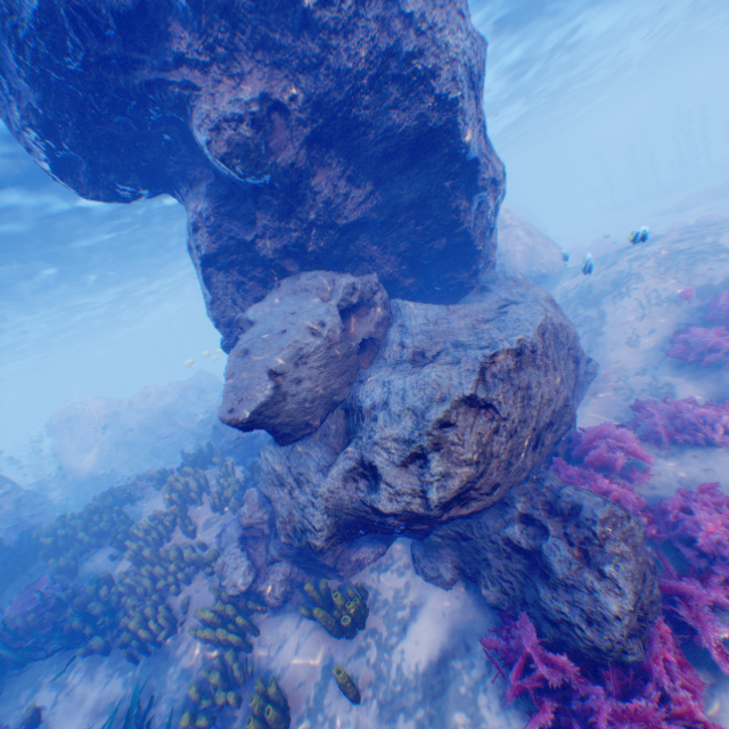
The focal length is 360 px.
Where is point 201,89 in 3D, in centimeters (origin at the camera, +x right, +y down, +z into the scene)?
(-241, -406, 538)

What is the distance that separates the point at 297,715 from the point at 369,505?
3.17 meters

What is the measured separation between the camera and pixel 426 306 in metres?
7.51

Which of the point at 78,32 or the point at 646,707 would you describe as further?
the point at 78,32

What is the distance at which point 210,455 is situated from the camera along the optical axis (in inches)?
452

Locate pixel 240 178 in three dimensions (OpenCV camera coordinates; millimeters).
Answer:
(-1960, -2954, 5781)

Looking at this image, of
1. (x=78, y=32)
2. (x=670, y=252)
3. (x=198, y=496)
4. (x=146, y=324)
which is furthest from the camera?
(x=146, y=324)

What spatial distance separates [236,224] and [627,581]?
772 centimetres

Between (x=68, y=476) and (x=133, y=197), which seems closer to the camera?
(x=133, y=197)

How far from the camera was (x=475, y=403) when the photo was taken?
184 inches

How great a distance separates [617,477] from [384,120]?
23.9 ft

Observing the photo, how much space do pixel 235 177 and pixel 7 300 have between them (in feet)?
85.9

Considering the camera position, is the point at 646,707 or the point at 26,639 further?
the point at 26,639

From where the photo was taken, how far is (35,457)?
6744 cm

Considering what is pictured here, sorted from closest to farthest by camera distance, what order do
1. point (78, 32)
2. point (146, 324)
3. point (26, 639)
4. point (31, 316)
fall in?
point (78, 32), point (26, 639), point (31, 316), point (146, 324)

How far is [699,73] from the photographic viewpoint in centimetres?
5894

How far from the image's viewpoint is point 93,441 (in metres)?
22.4

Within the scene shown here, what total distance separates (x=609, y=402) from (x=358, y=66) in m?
8.62

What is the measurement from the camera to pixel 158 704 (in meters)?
5.90

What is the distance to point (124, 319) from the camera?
47.0 metres

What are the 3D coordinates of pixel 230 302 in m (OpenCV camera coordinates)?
(-2.82, -1.31, 7.68)

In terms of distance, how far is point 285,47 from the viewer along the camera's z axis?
5.37 meters

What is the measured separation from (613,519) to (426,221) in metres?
5.86
